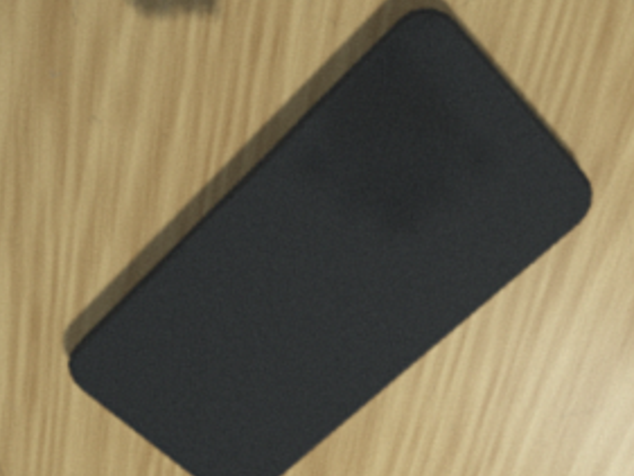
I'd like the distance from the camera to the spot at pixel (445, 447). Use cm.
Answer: 23.3
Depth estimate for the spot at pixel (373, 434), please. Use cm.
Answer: 23.4
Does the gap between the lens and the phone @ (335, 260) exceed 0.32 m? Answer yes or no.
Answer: No.
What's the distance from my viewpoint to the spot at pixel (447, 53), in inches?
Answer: 7.5
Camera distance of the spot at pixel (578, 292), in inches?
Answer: 8.4
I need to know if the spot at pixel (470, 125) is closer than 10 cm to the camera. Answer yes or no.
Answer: No.
